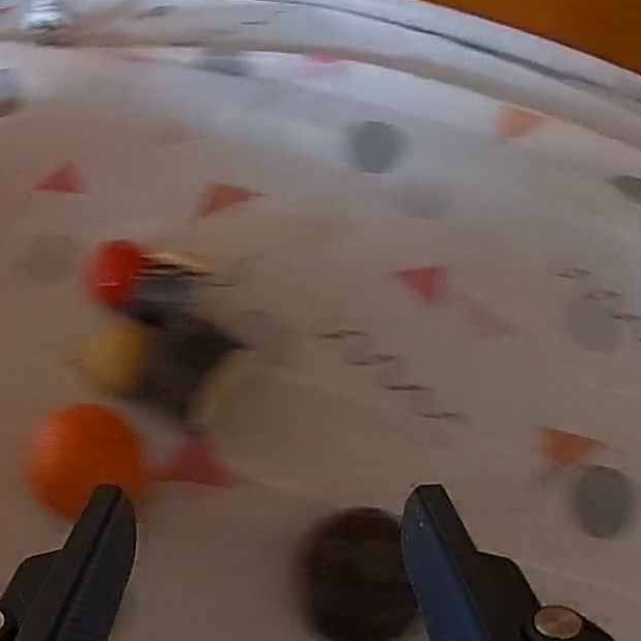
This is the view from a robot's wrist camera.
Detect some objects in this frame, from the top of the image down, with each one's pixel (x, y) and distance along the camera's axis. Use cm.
red tomato: [113, 271], 24.7 cm
small yellow fruit: [114, 360], 22.5 cm
orange fruit: [78, 449], 18.8 cm

